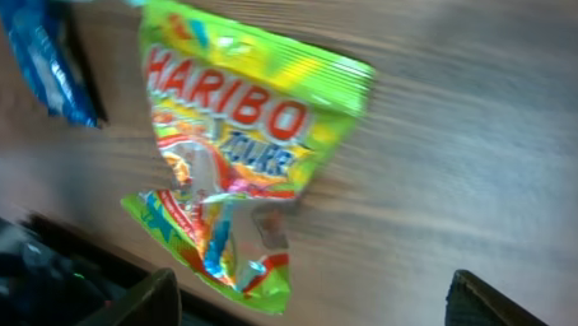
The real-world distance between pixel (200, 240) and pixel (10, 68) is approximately 0.270 m.
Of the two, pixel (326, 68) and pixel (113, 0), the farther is pixel (113, 0).
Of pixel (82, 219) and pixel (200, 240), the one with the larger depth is pixel (82, 219).
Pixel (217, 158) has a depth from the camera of 0.228 m.
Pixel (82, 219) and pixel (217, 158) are 0.342 m apart.
